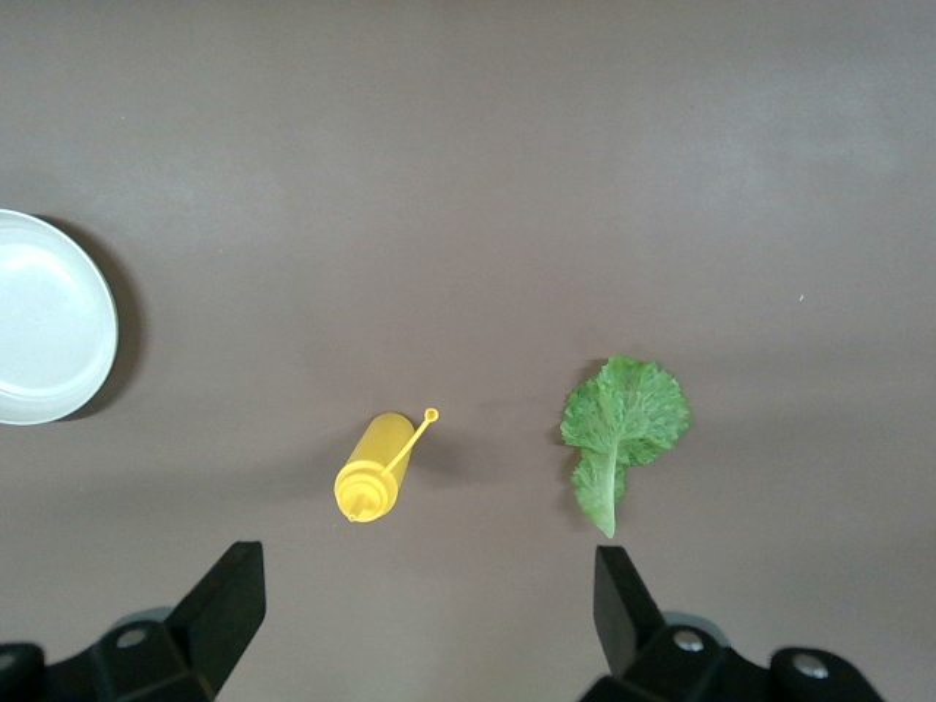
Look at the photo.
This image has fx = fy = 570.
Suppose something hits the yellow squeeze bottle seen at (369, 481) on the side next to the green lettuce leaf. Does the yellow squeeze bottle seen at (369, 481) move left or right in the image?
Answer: left
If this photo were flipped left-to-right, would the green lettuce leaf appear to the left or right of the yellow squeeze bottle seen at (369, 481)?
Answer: left
